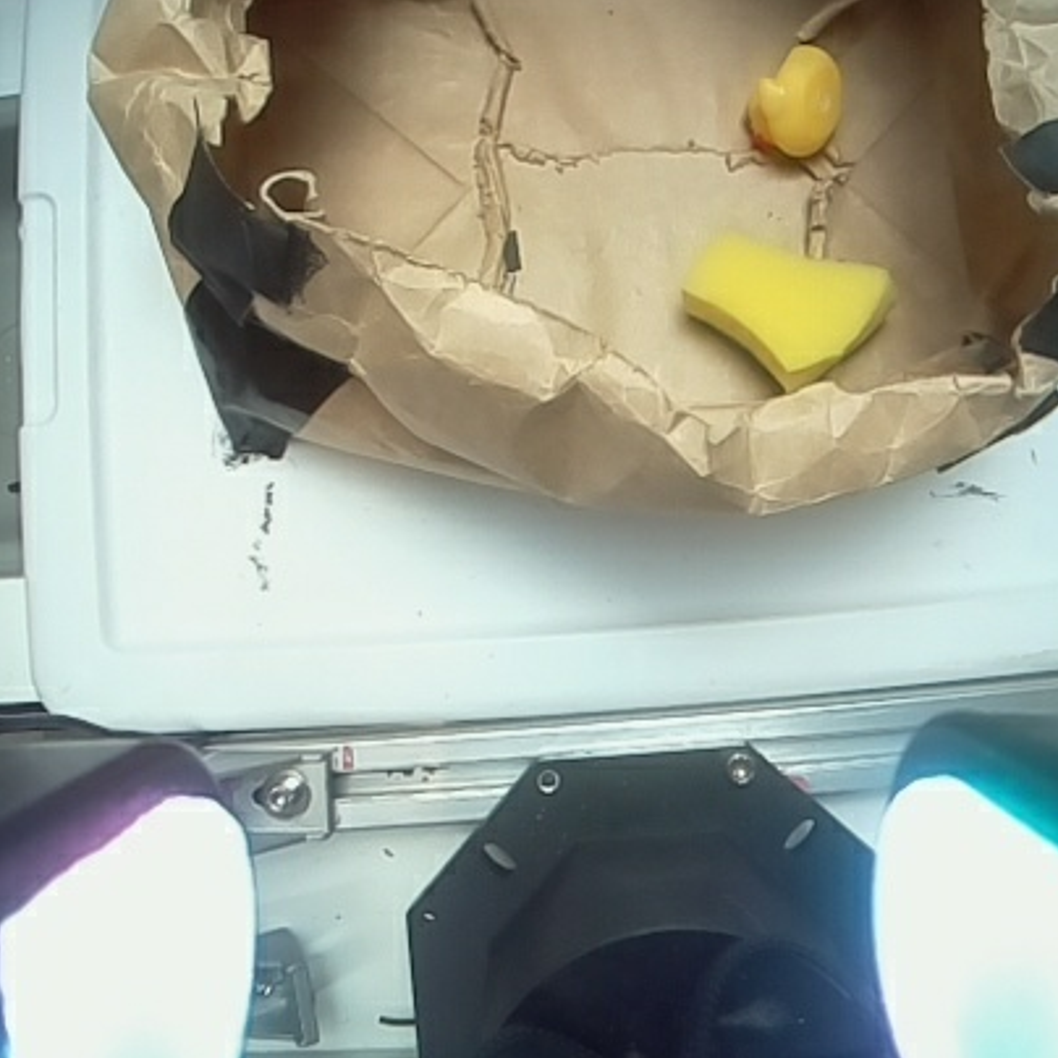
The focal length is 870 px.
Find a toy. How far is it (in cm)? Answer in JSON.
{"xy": [794, 103], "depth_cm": 28.4}
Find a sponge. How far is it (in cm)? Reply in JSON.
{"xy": [789, 307], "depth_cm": 28.4}
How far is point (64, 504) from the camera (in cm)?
31.0
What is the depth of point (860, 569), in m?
0.306
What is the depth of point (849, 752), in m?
0.303
